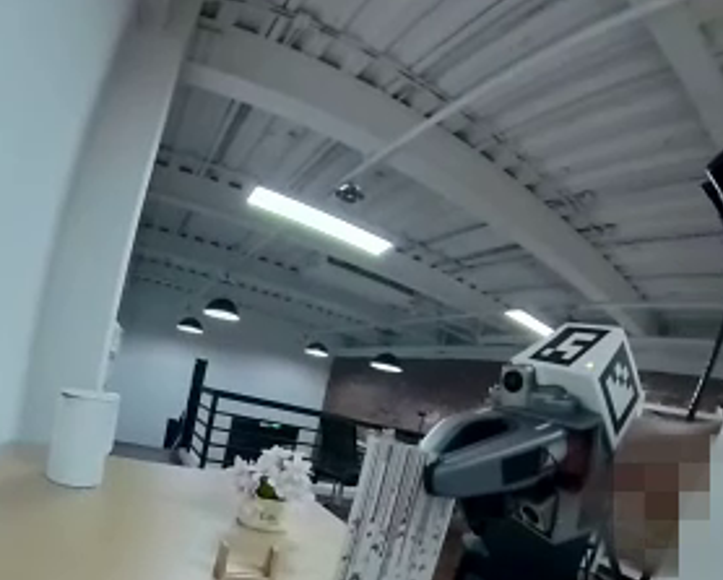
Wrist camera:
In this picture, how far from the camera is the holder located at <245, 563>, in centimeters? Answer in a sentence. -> The distance from the camera to the holder located at <245, 563> is 56.2 centimeters.
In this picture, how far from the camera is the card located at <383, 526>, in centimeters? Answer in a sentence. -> The distance from the camera to the card located at <383, 526> is 22.6 centimeters.
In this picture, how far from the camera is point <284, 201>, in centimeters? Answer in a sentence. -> The distance from the camera to point <284, 201> is 288.9 centimeters.
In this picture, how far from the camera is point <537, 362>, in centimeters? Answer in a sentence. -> The distance from the camera to point <537, 362> is 32.3 centimeters.
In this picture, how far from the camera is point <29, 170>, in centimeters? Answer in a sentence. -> The distance from the camera to point <29, 170> is 79.5 centimeters.
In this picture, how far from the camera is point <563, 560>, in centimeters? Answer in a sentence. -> The distance from the camera to point <563, 560> is 127.2 centimeters.
